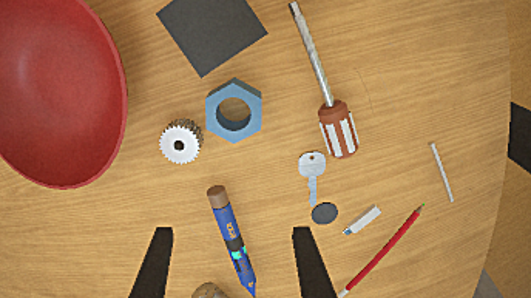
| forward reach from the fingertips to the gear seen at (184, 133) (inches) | 4.6 |
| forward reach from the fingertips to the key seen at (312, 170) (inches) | 4.6 |
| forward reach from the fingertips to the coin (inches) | 4.3 |
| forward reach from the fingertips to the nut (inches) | 4.8 |
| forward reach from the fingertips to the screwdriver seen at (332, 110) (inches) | 4.3 |
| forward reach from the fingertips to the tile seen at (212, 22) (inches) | 5.5 |
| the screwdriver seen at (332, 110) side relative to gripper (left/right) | right |
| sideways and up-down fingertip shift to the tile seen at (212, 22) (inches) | left by 0.6; up by 1.8 |
